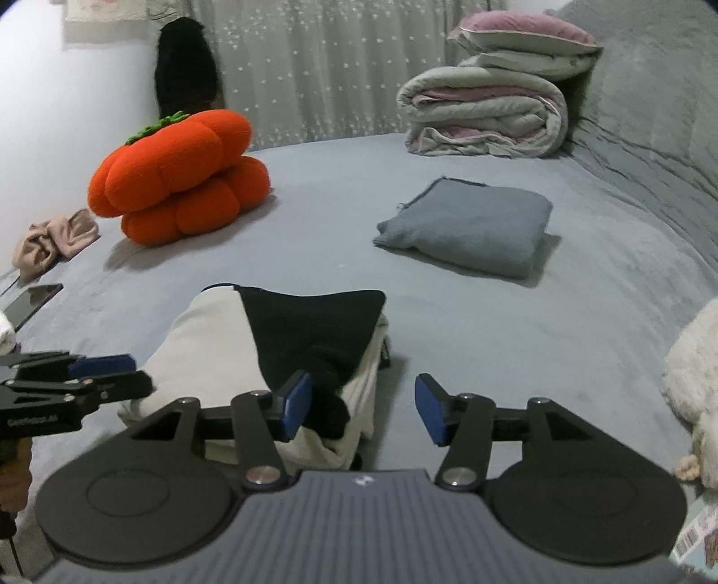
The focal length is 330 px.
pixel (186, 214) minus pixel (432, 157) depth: -32.7 centimeters
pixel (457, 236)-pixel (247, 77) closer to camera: Pixel (457, 236)
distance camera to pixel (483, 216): 36.9 centimeters
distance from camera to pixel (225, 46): 190.5 centimeters
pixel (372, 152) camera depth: 101.4 centimeters
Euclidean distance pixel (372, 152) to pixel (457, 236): 77.3 centimeters
